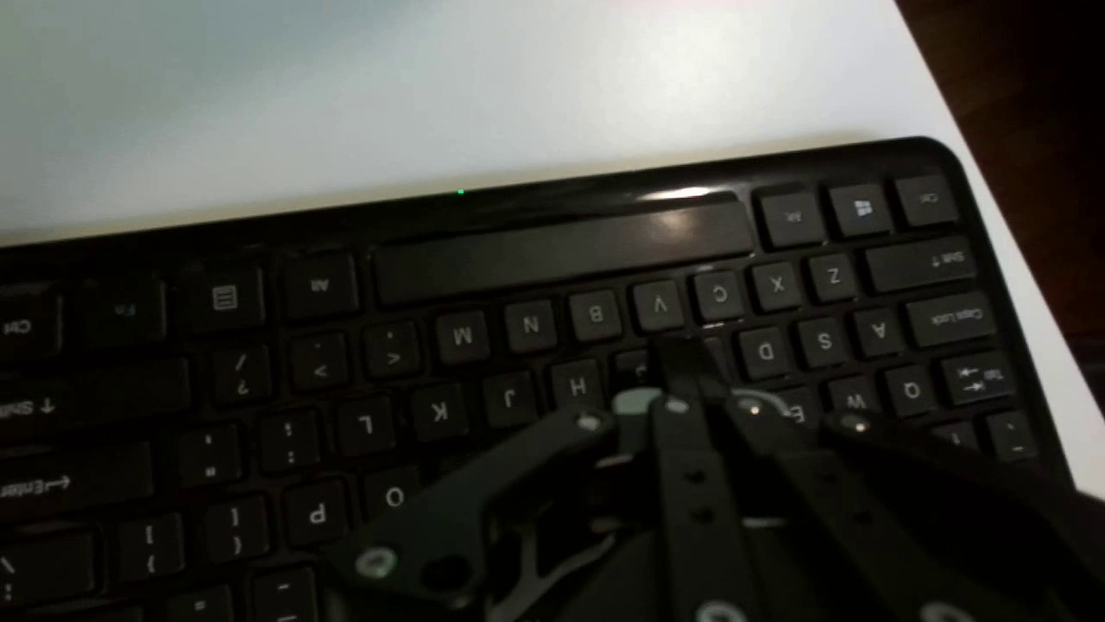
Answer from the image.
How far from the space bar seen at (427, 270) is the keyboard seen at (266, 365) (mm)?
Roughly 49 mm.
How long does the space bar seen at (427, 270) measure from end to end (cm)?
I make the space bar seen at (427, 270) about 11.2 cm.
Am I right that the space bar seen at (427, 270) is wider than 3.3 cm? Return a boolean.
false
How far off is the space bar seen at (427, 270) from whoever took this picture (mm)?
Somewhere near 180 mm.
